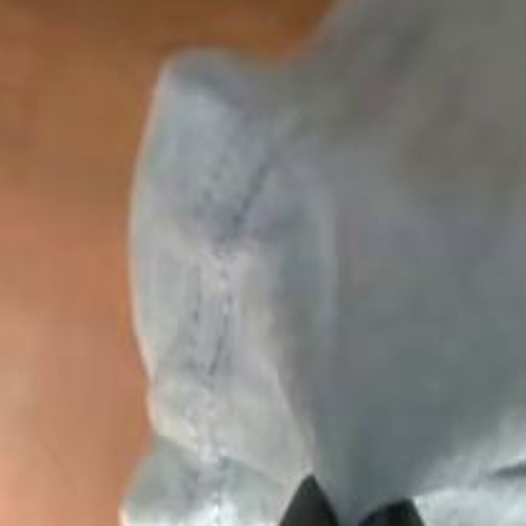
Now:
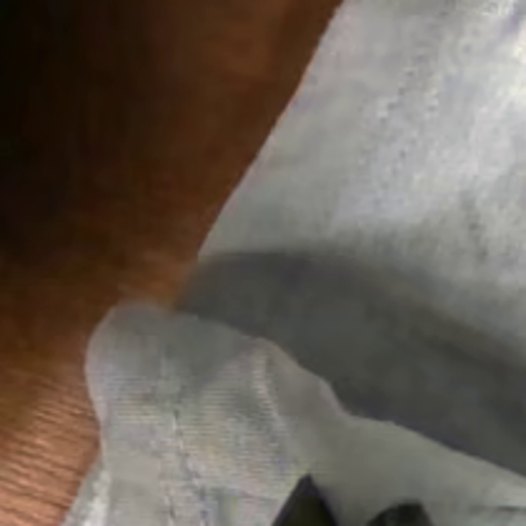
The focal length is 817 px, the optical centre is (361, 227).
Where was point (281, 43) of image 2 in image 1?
out of view
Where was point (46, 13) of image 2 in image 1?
out of view
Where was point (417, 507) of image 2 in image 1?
on the gripper
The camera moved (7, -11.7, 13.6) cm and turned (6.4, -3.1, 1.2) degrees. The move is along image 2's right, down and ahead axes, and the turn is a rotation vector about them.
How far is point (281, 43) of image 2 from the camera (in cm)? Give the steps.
In image 1: out of view, so can't triangulate
Depth by eye ~ 14.4 cm
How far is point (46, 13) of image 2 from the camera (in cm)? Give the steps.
In image 1: out of view, so can't triangulate
Depth by eye ~ 14.8 cm
